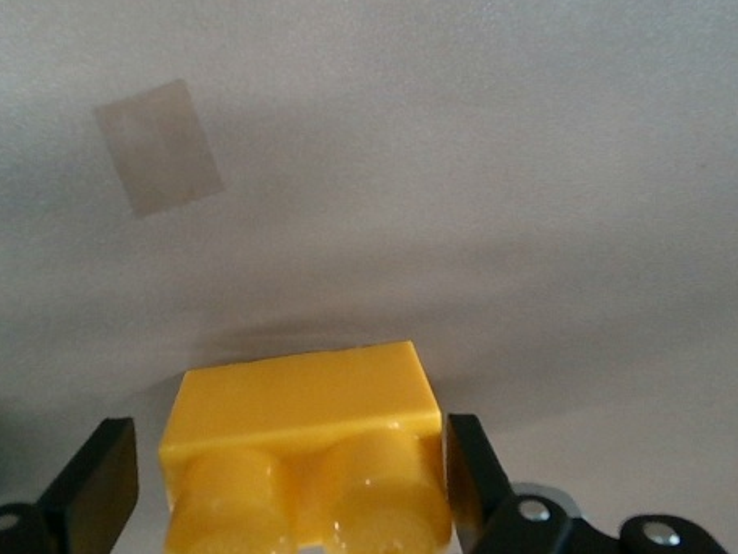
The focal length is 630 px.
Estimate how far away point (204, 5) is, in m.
0.154
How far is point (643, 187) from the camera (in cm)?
17.0
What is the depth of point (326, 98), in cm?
16.1
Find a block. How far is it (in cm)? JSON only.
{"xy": [288, 452], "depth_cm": 14.0}
